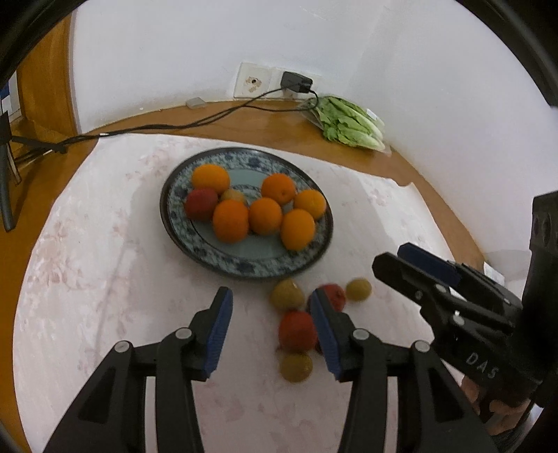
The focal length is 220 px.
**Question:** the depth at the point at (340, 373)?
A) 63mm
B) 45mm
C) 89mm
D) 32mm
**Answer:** A) 63mm

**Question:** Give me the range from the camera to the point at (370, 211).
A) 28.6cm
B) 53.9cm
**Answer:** A) 28.6cm

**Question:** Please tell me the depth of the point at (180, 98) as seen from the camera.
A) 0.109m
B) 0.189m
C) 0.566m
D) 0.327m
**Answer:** D) 0.327m

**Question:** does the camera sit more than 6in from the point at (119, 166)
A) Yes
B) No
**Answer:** A) Yes

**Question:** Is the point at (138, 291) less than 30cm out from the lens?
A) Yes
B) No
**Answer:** A) Yes

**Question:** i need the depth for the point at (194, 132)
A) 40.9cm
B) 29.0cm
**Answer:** B) 29.0cm

